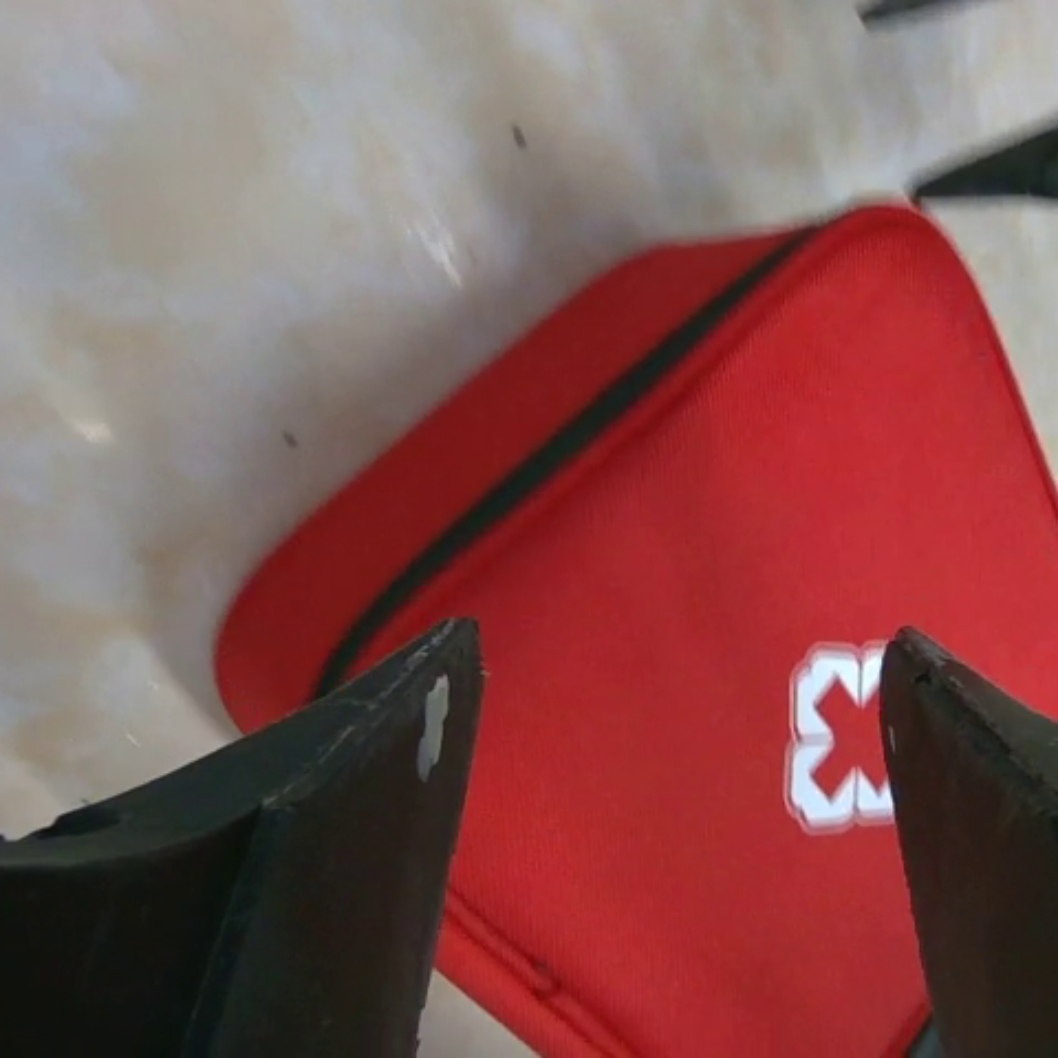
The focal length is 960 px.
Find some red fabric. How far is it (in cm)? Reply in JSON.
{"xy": [810, 505], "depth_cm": 25.3}
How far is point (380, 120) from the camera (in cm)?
26.9
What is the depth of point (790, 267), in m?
0.24
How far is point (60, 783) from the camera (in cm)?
24.7
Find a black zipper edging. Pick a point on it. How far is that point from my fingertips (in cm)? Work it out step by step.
Where the fingertips would meet: pixel (672, 653), depth ≈ 14.9 cm
Black zipper edging: pixel (646, 373), depth ≈ 22.7 cm
Forward = object depth - fingertip depth = 22.7 - 14.9 = 7.8 cm
Right of the fingertips ≈ -0.6 cm
Down from the fingertips ≈ -5.6 cm
Straight-line distance = √(forward² + right² + down²) = √(7.8² + (-0.6)² + (-5.6)²) = 9.6 cm
